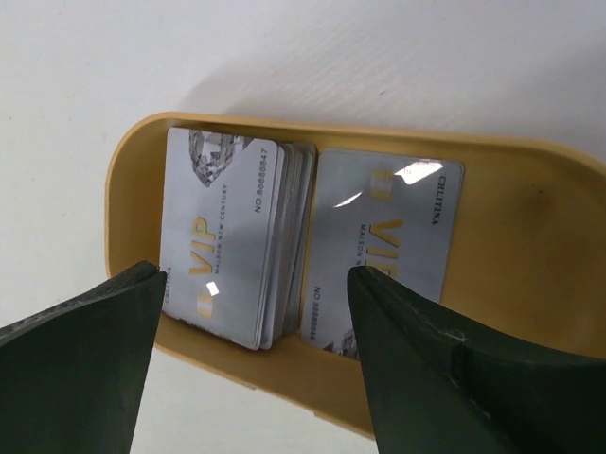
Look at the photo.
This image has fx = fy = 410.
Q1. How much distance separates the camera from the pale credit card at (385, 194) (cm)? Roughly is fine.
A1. 16cm

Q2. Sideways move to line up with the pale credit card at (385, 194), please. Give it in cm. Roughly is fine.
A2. 5cm right

